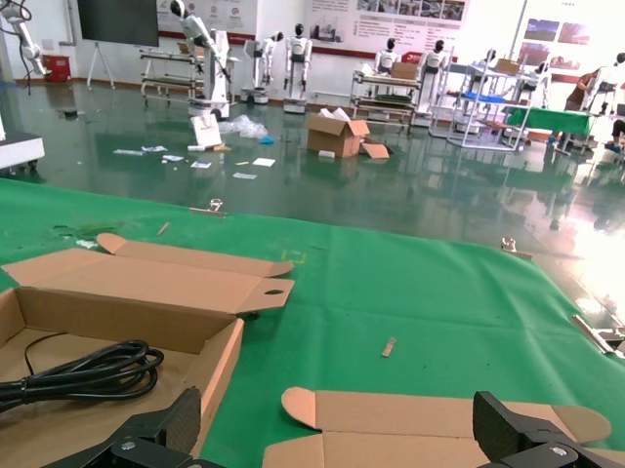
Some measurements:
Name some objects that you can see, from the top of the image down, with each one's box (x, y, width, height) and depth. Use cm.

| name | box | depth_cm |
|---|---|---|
| black television screen | [78, 0, 80, 47] | 581.1 |
| humanoid robot | [170, 0, 60, 119] | 526.2 |
| humanoid robot | [284, 23, 28, 91] | 569.9 |
| humanoid robot | [241, 31, 43, 73] | 579.8 |
| humanoid robot | [374, 38, 27, 37] | 552.6 |
| humanoid robot | [417, 40, 29, 72] | 530.4 |
| humanoid robot | [582, 53, 43, 61] | 476.7 |
| red toolbox | [43, 55, 28, 27] | 586.5 |
| metal workbench | [351, 71, 68, 62] | 576.2 |
| clear plastic bag | [219, 115, 49, 24] | 478.3 |
| open cardboard box | [0, 234, 294, 234] | 39.8 |
| coiled black cable | [0, 333, 164, 80] | 35.3 |
| open cardboard box | [263, 387, 348, 81] | 33.5 |

